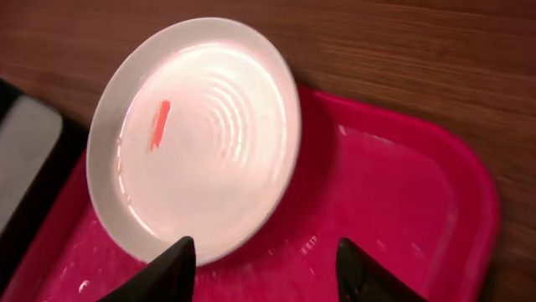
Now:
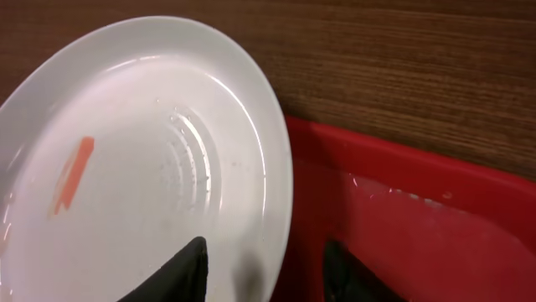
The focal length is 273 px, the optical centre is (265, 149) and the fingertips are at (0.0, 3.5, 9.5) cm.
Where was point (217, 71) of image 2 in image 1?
[254, 56]
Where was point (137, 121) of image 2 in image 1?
[197, 90]
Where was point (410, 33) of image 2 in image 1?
[391, 23]
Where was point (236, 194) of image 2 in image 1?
[266, 137]
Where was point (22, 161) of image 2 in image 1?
[124, 116]
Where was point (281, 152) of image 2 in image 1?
[295, 110]
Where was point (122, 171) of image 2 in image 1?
[189, 124]
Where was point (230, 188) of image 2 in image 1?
[262, 133]
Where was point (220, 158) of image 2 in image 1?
[256, 114]
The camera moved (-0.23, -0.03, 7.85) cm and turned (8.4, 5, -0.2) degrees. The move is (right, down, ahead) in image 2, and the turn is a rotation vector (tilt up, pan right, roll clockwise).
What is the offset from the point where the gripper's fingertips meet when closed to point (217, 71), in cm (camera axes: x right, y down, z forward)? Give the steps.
Same point in image 1: (254, 56)
Lens distortion: small
Corrected for the turn = (254, 56) rotated by (-8.4, -5, 0.2) degrees = (231, 98)
Disparity in y = 98 - 71 = 27 px
Pixels from centre = 98 - 149 = -51 px
Depth = (focal length × move down - pixels from centre × move ahead) / disparity = (273 × (-0.03) - (-51) × 7.85) / 27 = (-8.19 - (-400.35)) / 27 = 392.16 / 27 = 14.5 cm
Right of the camera = (x - centre x) × depth / focal length = (217 - 265) × 14.5 / 273 = -2.5 cm
Down from the camera = (y - centre y) × depth / focal length = (71 - 149) × 14.5 / 273 = -4.1 cm
From the fingertips = (right, down, depth) - fingertips = (-2.5, -4.1, 14.5) - (0.0, 3.5, 9.5) = (-2.5, -7.6, 5.0) cm
Between the fingers? no
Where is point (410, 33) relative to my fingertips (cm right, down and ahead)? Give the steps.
Same point in image 1: (391, 23)
Lens distortion: small
Corrected for the turn = (391, 23) rotated by (-8.4, -5, 0.2) degrees = (358, 72)
Disparity in x = 358 - 410 = -52 px
Pixels from centre = 358 - 265 = 93 px
Depth = (focal length × move right - pixels from centre × move ahead) / disparity = (273 × (-0.23) - 93 × 7.85) / (-52) = (-62.79 - 730.05) / (-52) = -792.84 / (-52) = 15.2 cm
Right of the camera = (x - centre x) × depth / focal length = (410 - 265) × 15.2 / 273 = 8.1 cm
Down from the camera = (y - centre y) × depth / focal length = (33 - 149) × 15.2 / 273 = -6.5 cm
From the fingertips = (right, down, depth) - fingertips = (8.1, -6.5, 15.2) - (0.0, 3.5, 9.5) = (8.1, -10.0, 5.7) cm
Between the fingers? no
